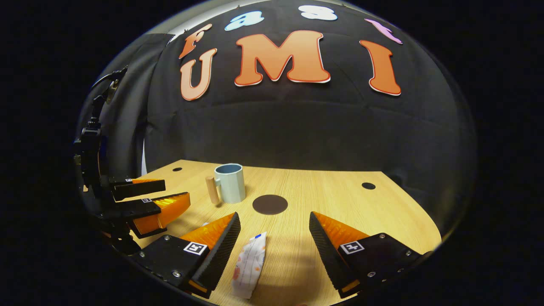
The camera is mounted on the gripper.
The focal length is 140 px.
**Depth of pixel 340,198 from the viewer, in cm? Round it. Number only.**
33

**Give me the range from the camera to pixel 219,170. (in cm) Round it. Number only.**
33

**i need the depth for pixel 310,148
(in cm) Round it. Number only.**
50

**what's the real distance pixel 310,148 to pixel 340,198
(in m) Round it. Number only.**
0.24

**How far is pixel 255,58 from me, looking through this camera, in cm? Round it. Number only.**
39

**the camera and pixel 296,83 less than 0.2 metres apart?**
no

